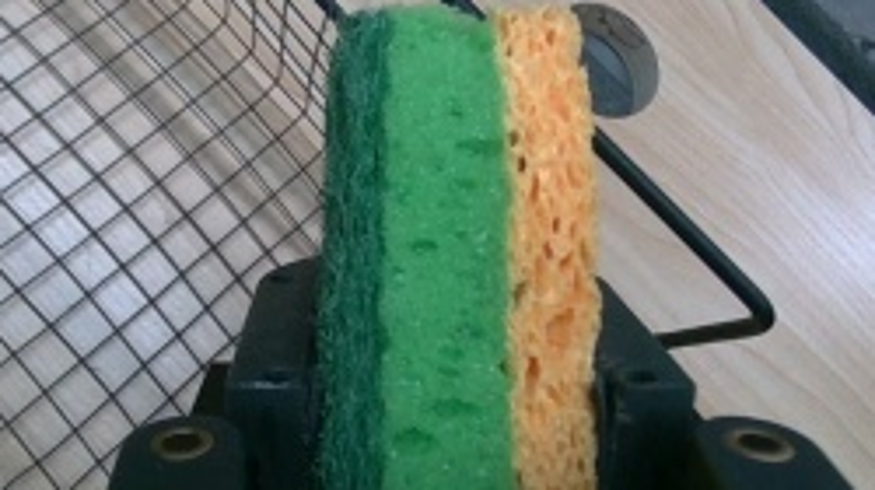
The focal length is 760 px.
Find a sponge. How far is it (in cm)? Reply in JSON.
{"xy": [460, 299], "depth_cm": 7.1}
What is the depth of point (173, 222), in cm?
23.5
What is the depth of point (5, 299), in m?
0.216
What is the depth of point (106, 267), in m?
0.226
